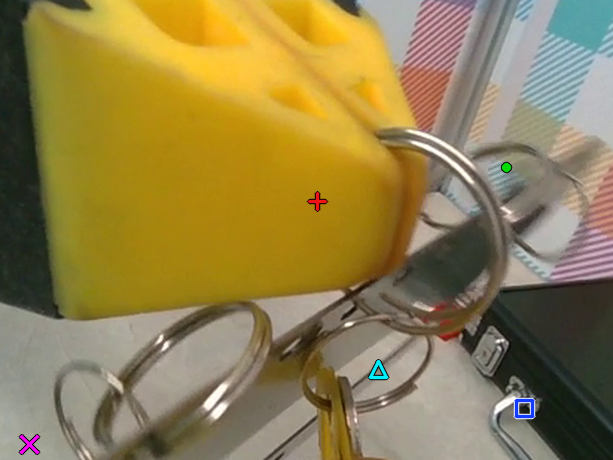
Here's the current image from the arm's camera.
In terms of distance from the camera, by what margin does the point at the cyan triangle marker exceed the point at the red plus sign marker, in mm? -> approx. 412mm
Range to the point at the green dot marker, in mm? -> approx. 804mm
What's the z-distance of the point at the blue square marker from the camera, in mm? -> approx. 467mm
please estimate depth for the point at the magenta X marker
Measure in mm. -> approx. 364mm
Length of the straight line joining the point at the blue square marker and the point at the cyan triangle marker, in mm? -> approx. 127mm
